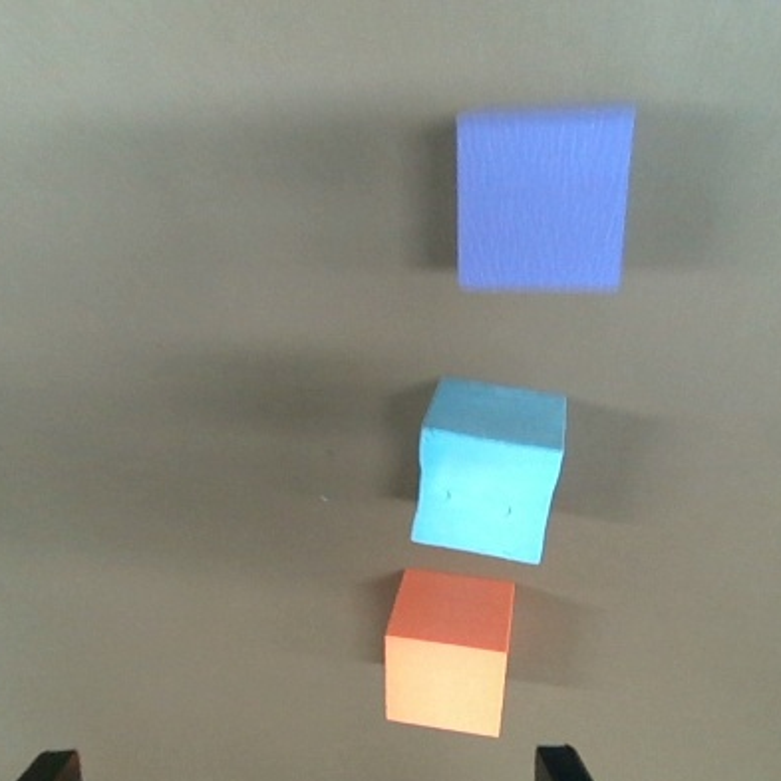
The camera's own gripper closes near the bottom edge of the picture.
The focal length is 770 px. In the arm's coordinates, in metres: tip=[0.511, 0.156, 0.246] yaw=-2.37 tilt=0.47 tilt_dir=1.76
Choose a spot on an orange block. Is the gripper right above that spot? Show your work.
Orange block: pixel (450, 650)
Going straight down, the gripper lands at: (470, 364)
Gap right in the image ≈ 0.005 m (measured in the arm's xy plane; from this camera angle, the point appears left of the landing spot)
Gap up in the image ≈ -0.132 m
Image right, in the arm's axes = (cos(yaw), sin(yaw)) = (cos(-2.37), sin(-2.37)) = (-0.717, -0.697)
Image up, in the arm's axes = (-sin(yaw), cos(yaw)) = (0.697, -0.717)
Move = gap right × image right + gap up × image up = 0.005 × (-0.717, -0.697) + (-0.132) × (0.697, -0.717) = (-0.096, 0.091) m
Goal = tip + move = (0.511, 0.156) + (-0.096, 0.091) = (0.415, 0.247) m
Distance to move = √((-0.096)² + 0.091²) = 0.132 m
Lined up (within 0.02 m)? 0.132 ≥ 0.02, so no
